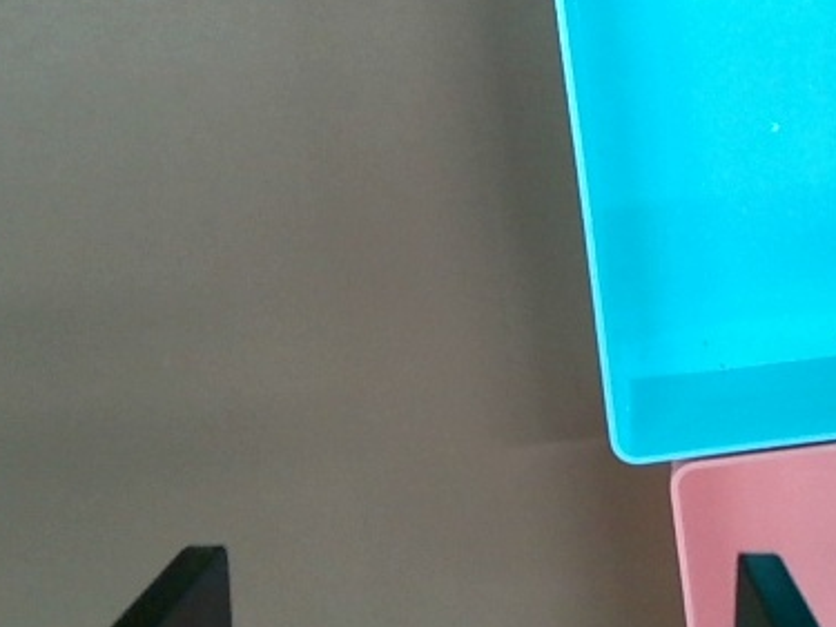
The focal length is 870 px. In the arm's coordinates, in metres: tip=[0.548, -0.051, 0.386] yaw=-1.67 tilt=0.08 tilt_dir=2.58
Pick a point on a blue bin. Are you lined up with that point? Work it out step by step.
Blue bin: at (810, 121)
Spot straight below the gripper: (545, 236)
Gap right in the picture: about 0.163 m
Gap up in the picture: about 0.070 m
Picture right, in the arm's axes = (cos(yaw), sin(yaw)) = (cos(-1.67), sin(-1.67)) = (-0.099, -0.995)
Picture up, in the arm's axes = (-sin(yaw), cos(yaw)) = (0.995, -0.099)
Move = gap right * picture right + gap up * picture up = 0.163 * (-0.099, -0.995) + 0.070 * (0.995, -0.099) = (0.054, -0.169) m
New position = tip + move = (0.548, -0.051) + (0.054, -0.169) = (0.602, -0.220) m
Length of the move = sqrt(0.054^2 + (-0.169)^2) = 0.177 m
Lined up (within 0.02 m)? 0.177 >= 0.02, so no
